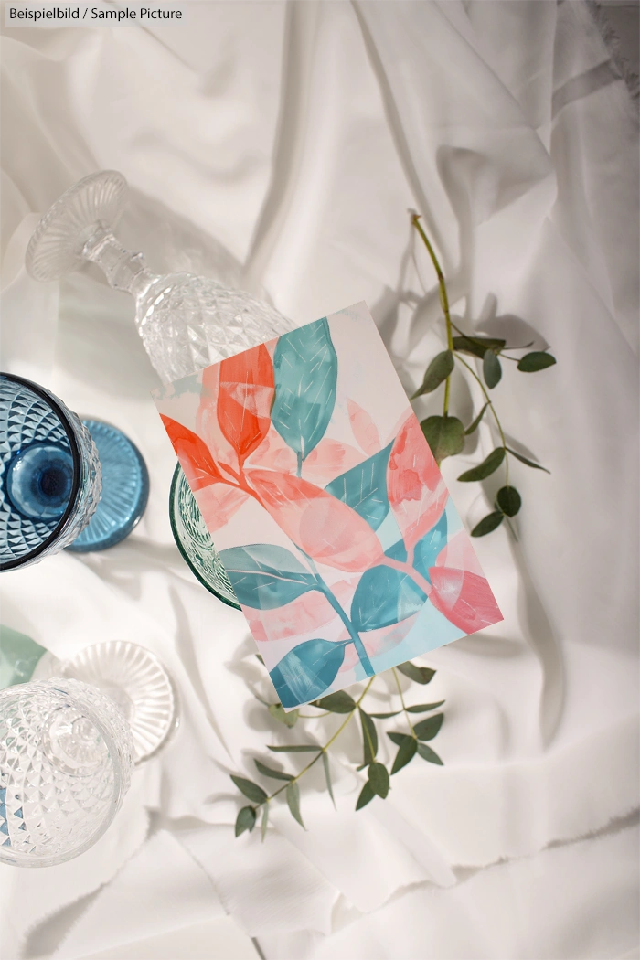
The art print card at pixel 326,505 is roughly four inches across.
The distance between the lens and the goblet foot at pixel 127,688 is seventeen inches.
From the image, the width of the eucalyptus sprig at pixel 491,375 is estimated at three inches.
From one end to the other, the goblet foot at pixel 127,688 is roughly three inches.
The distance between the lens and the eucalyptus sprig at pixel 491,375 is sixteen inches.
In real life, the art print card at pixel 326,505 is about six inches long.
